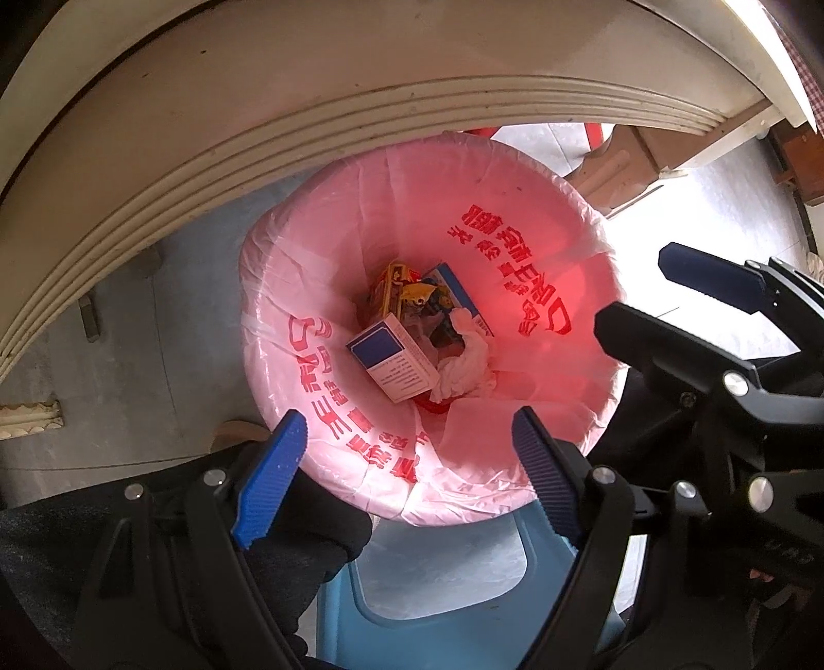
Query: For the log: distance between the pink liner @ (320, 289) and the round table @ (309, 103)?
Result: I get 19.4 centimetres.
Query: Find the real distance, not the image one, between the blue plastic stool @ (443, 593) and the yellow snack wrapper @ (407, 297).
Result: Just about 52.2 centimetres.
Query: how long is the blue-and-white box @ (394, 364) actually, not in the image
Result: Probably 8.9 centimetres.
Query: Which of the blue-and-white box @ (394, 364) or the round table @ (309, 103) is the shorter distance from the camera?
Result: Looks like the round table.
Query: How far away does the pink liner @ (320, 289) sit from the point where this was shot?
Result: 25.4 centimetres or so.
